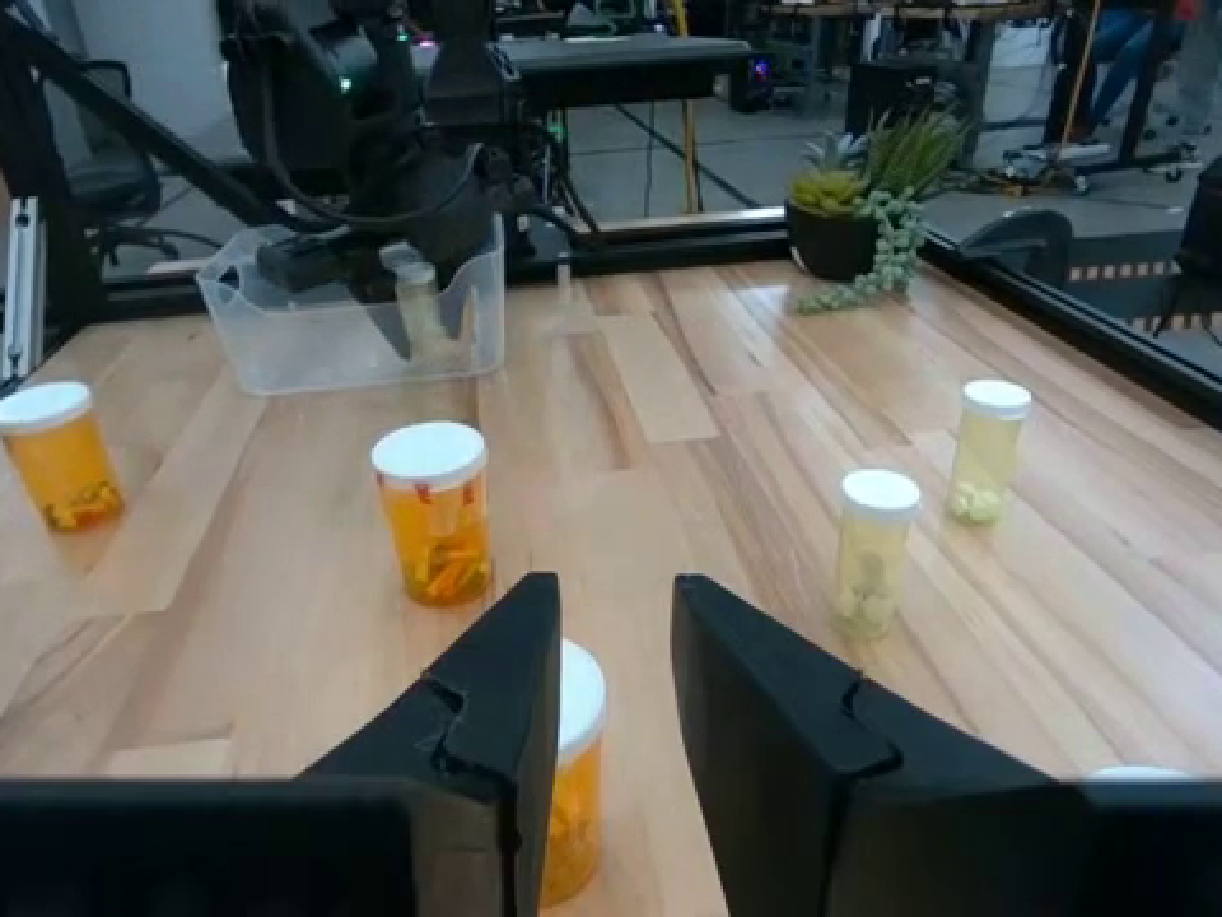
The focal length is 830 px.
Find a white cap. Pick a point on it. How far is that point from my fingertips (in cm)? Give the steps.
Where the fingertips would meet: pixel (631, 606), depth ≈ 10.9 cm
White cap: pixel (431, 454), depth ≈ 32.4 cm
Forward = object depth - fingertip depth = 32.4 - 10.9 = 21.5 cm
Right of the fingertips ≈ -5.8 cm
Down from the fingertips ≈ -2.3 cm
Straight-line distance = √(forward² + right² + down²) = √(21.5² + (-5.8)² + (-2.3)²) = 22.4 cm
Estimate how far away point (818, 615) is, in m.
0.331
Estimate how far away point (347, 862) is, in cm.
3.5
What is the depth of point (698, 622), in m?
0.093
